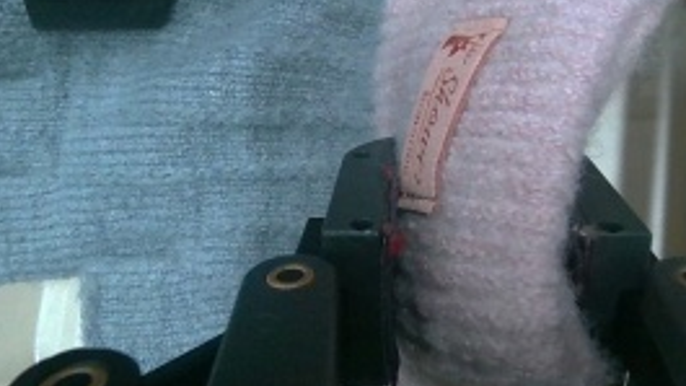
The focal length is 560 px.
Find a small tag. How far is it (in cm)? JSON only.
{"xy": [449, 115], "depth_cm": 8.8}
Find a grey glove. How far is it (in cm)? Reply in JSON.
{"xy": [120, 120], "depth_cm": 10.9}
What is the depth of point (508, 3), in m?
0.091
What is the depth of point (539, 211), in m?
0.079
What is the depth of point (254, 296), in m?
0.065
